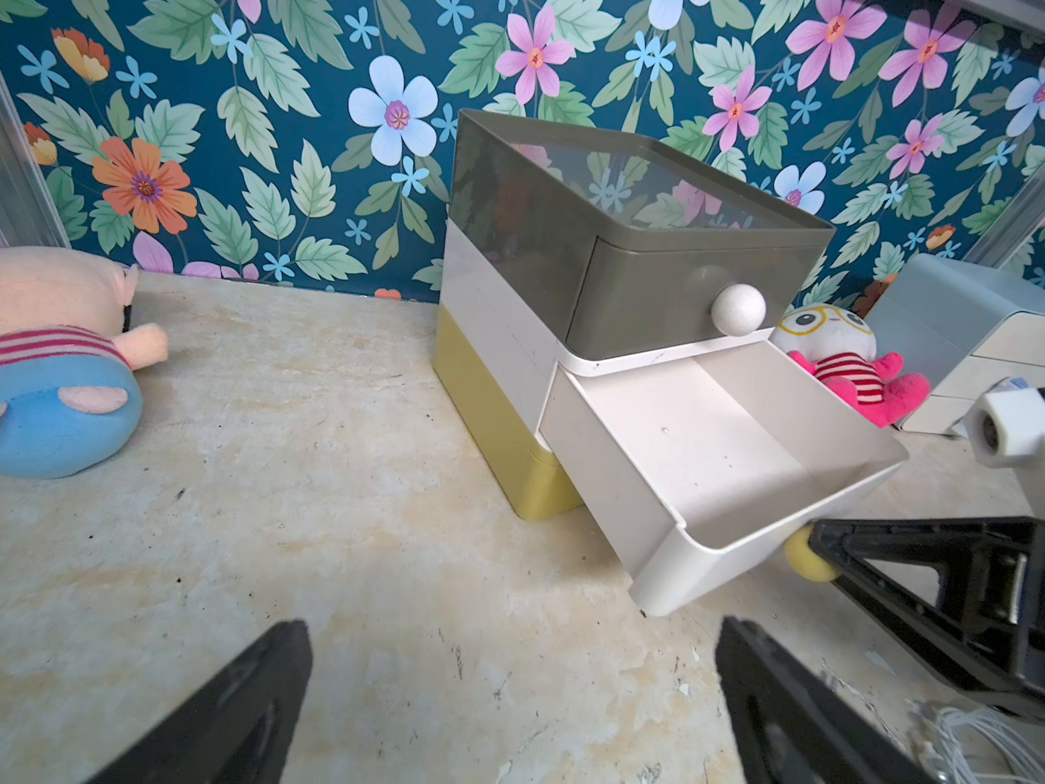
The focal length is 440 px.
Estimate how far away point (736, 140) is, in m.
0.517
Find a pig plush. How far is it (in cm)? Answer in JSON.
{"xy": [35, 393], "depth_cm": 25.1}
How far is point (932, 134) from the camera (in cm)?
55.0
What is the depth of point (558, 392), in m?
0.264
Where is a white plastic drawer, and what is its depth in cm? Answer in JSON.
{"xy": [976, 374], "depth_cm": 49.9}
